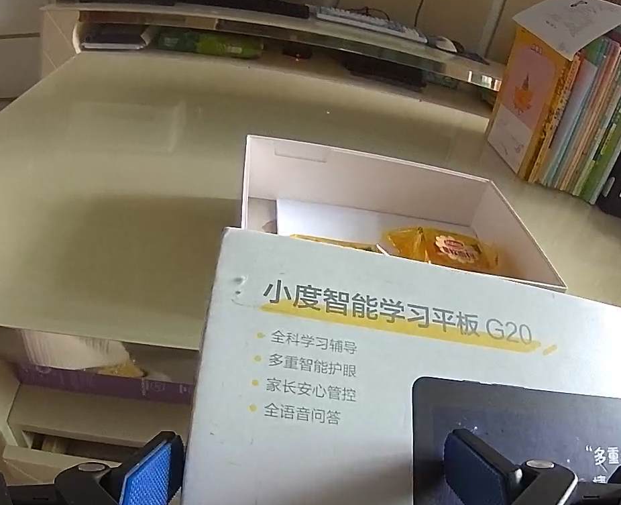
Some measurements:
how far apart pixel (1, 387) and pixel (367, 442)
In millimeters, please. 374 millimeters
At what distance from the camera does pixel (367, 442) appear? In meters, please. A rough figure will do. 0.13 meters
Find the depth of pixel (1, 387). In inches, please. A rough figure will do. 14 inches
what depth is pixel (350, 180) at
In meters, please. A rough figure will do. 0.47 meters
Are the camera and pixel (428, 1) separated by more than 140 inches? No
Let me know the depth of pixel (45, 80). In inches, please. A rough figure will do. 26 inches
